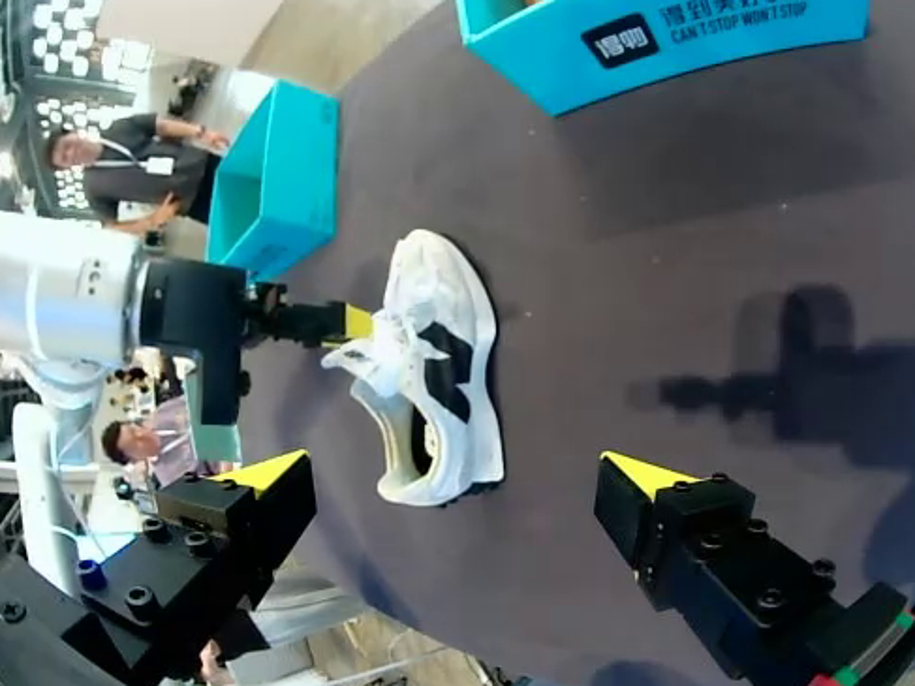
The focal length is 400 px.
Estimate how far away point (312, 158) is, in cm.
61.4
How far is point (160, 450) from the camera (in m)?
1.437
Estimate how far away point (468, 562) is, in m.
0.413
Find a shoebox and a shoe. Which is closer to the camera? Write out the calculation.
Shoebox: at (662, 21), depth ≈ 21.2 cm
Shoe: at (419, 369), depth ≈ 35.9 cm
Depths: 21.2 < 35.9
Closer to the camera: shoebox
